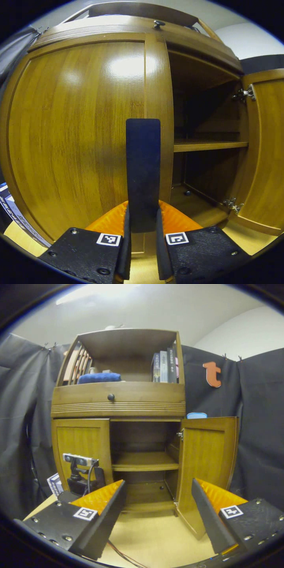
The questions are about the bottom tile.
Tell me how far into the scene the blue cushion seen at 98,377 sits, measured from the camera. Give it in mm. No need to be exact.

458

From this vantage point, how far off is the drawer knob seen at 111,398 in mm? No need to be exact.

423

Distance, the drawer knob seen at 111,398 to the blue cushion seen at 98,377 in mm? No need to be exact.

135

From the camera's viewpoint, is the spot at pixel 205,374 closer in than the spot at pixel 213,489?

nope

Give me the direct distance from the spot at pixel 261,401 to the spot at pixel 148,524. Give it in mm. No need to be exact.

1251

How far does the spot at pixel 148,524 lie from the point of view of this shot in mm? No need to be exact.

447

